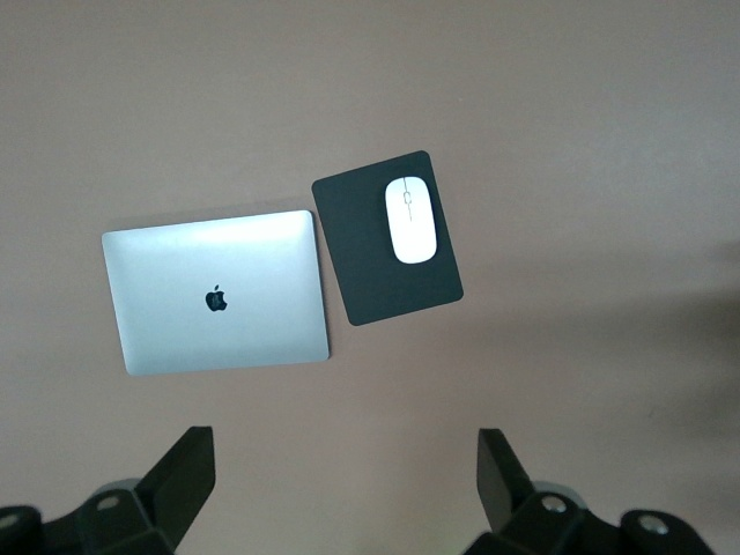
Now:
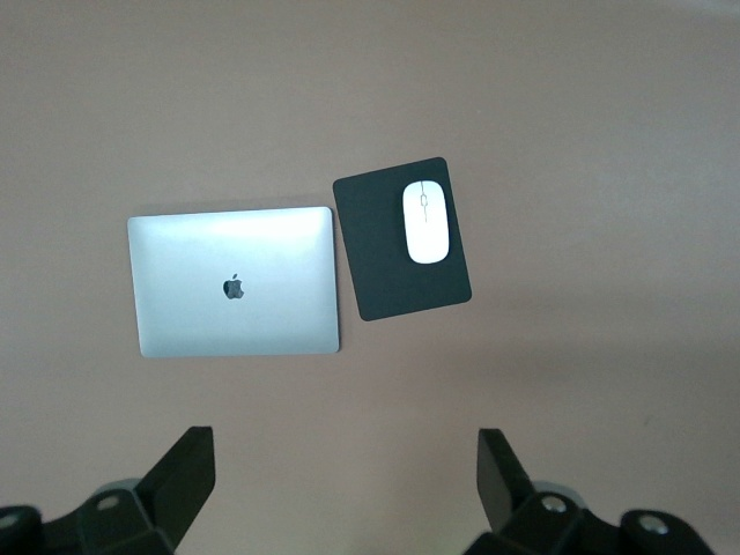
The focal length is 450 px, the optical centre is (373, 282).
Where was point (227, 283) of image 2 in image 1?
[209, 296]
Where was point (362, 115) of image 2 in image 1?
[337, 110]
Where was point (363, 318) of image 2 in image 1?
[352, 323]
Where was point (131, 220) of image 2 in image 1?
[105, 235]
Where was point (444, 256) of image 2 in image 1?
[432, 254]
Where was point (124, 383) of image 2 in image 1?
[112, 402]
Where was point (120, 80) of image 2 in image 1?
[82, 89]
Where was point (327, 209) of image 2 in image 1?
[307, 213]
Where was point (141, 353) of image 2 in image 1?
[127, 371]
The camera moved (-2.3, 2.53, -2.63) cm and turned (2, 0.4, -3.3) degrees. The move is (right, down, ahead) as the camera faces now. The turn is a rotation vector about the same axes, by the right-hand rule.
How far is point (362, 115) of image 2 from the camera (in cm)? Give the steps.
Same point in image 1: (337, 110)
Lens distortion: small
Without the rotation = (337, 110) rotated by (-2, -0.4, 3.3) degrees = (344, 126)
Disparity in x = 344 - 362 = -18 px
Pixels from centre = 344 - 373 = -29 px
Depth = (focal length * move right - pixels from centre * move ahead) / disparity = (450 * (-2.3) - (-29) * (-2.63)) / (-18) = (-1035 - 76.27) / (-18) = -1111.27 / (-18) = 61.7 cm
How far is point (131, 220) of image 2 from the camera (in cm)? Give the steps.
Same point in image 1: (105, 235)
Lens distortion: small
Without the rotation = (105, 235) rotated by (-2, -0.4, 3.3) degrees = (104, 235)
Disparity in x = 104 - 131 = -27 px
Pixels from centre = 104 - 373 = -269 px
Depth = (focal length * move right - pixels from centre * move ahead) / disparity = (450 * (-2.3) - (-269) * (-2.63)) / (-27) = (-1035 - 707.47) / (-27) = -1742.47 / (-27) = 64.5 cm
